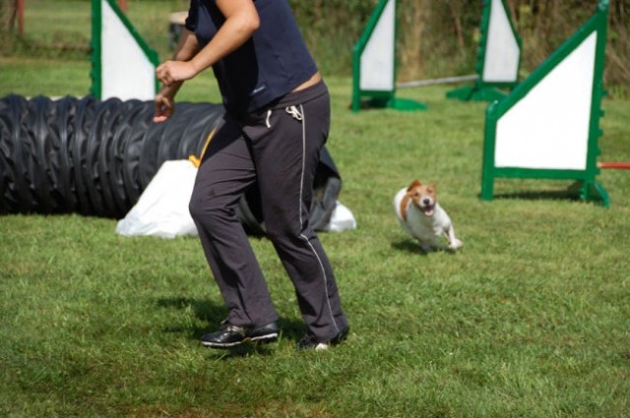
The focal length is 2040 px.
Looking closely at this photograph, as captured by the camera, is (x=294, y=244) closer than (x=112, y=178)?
Yes

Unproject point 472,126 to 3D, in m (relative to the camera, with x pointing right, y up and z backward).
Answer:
(1.81, 0.95, -23.56)

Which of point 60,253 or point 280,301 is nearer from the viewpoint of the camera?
point 280,301

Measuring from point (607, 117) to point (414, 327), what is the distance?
16.2 metres

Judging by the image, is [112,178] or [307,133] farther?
[112,178]

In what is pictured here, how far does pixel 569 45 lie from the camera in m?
15.2

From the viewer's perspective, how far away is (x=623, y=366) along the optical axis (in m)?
7.93

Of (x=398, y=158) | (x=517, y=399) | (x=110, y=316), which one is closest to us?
(x=517, y=399)

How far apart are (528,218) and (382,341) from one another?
18.8 ft

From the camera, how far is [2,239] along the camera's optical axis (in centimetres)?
1228

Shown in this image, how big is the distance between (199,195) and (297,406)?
3.43 feet

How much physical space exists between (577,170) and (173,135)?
11.0ft

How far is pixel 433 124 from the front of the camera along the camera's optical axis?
77.9 ft

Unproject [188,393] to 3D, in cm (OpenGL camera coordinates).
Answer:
(-45, -65, -722)

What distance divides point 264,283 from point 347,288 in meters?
2.31

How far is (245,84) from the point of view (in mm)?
7433

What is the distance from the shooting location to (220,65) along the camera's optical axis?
24.6 feet

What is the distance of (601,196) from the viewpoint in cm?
1501

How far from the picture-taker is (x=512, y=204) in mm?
15007

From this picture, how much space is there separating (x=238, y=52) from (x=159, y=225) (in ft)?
17.0

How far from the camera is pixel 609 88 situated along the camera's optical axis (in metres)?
29.3

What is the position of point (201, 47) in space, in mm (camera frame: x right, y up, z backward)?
(-428, 608, -7692)

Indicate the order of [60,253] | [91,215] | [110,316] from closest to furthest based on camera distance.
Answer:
[110,316] < [60,253] < [91,215]
